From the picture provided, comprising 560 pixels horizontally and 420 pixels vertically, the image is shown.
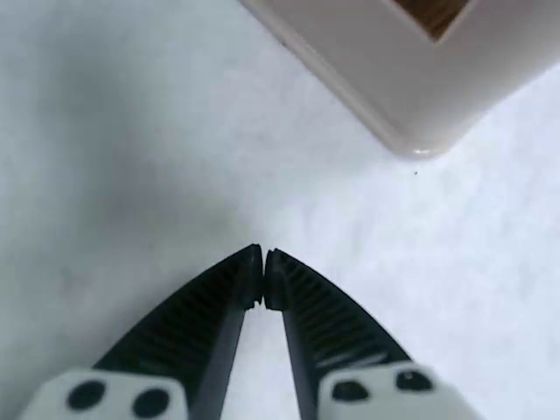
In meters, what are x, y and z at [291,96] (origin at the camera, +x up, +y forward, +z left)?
(0.045, 0.157, -0.001)

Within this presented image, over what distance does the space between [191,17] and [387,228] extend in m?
0.116

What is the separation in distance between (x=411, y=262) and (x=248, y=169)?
0.071 metres

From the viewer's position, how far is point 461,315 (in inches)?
5.67

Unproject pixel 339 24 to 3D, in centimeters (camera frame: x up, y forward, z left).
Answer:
(6.0, 12.8, -1.6)

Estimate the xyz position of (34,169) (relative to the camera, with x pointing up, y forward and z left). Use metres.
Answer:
(0.015, 0.144, 0.092)

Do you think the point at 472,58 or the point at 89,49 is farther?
the point at 89,49

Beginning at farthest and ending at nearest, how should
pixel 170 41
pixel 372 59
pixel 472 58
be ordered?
pixel 170 41
pixel 372 59
pixel 472 58

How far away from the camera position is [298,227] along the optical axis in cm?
14.7

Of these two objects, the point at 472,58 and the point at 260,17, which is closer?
the point at 472,58

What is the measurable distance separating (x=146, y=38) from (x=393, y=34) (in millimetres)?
99

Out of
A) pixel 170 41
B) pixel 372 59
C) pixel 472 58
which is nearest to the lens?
pixel 472 58

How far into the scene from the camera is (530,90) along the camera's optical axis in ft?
0.544

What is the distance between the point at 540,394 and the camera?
0.140 metres

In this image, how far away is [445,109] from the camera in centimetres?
12.3

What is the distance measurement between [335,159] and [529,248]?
0.081m

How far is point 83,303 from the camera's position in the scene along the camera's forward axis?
0.136 meters

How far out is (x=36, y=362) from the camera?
13.1 cm

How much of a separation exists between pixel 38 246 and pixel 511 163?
18.1 centimetres

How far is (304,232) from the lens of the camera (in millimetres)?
147

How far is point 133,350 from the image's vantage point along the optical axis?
0.089 m

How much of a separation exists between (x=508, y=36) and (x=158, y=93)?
119 millimetres
